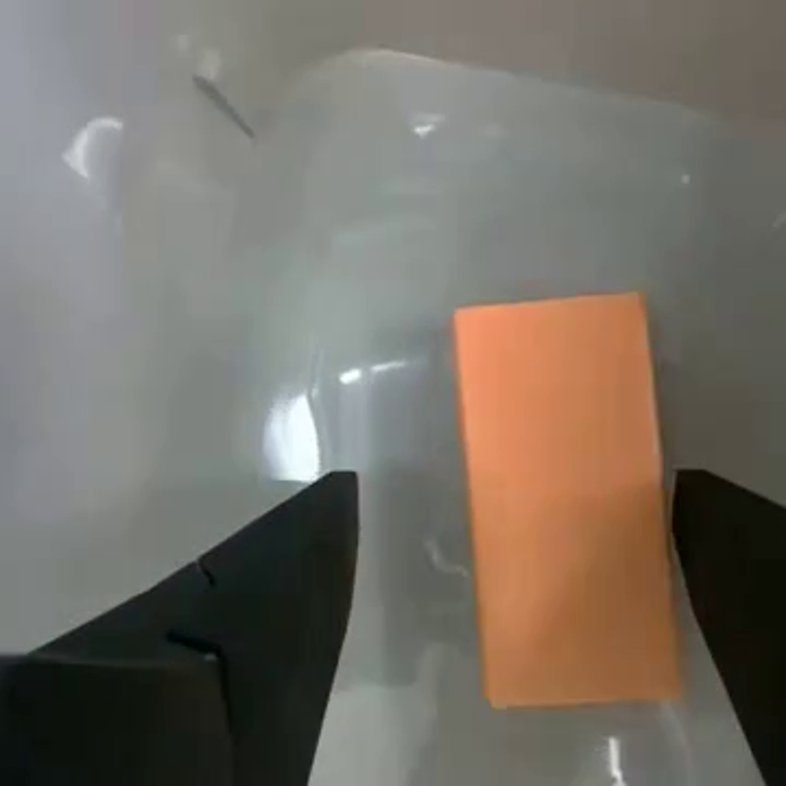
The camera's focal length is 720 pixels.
- object length the orange block: 55mm.
- the orange block width across: 27mm.
- measured depth of the orange block: 100mm.
